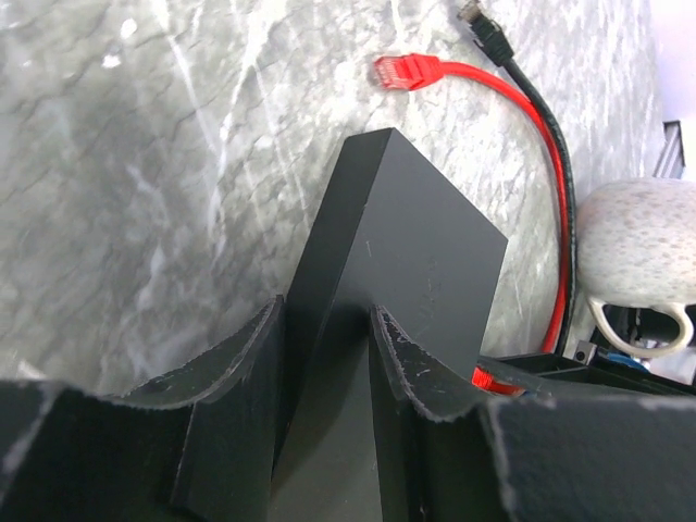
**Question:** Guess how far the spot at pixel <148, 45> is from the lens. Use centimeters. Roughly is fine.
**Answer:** Close to 12 cm.

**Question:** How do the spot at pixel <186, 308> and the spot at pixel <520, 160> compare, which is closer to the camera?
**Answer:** The spot at pixel <186, 308>, I think.

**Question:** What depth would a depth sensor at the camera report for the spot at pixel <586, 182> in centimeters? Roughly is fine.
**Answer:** The depth is 36 cm.

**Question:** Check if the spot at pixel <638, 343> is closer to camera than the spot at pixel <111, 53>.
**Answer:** No

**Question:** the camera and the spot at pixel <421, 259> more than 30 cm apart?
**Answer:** No

